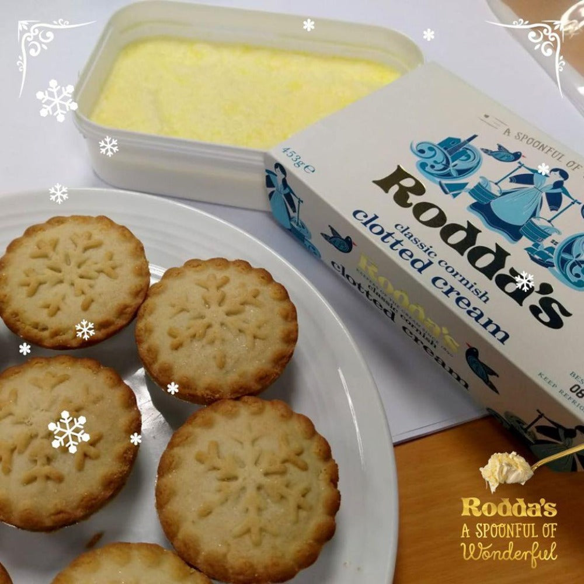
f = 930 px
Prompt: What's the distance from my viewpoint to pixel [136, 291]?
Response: 0.402m

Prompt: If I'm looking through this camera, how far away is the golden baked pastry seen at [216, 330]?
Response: 0.388m

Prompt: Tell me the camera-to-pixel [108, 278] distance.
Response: 0.402m

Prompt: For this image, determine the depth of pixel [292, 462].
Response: 0.363m

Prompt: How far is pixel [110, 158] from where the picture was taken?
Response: 0.452m

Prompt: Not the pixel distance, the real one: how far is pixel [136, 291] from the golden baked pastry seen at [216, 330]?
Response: 0.042m

